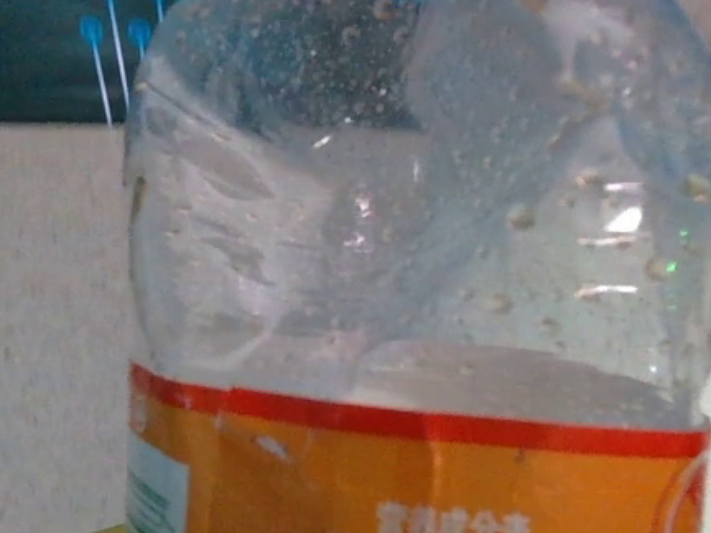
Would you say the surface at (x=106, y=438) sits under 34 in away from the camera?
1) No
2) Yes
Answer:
2) Yes
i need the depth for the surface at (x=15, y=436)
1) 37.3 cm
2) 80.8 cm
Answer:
1) 37.3 cm
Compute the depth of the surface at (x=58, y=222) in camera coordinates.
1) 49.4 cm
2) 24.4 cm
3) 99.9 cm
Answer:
1) 49.4 cm
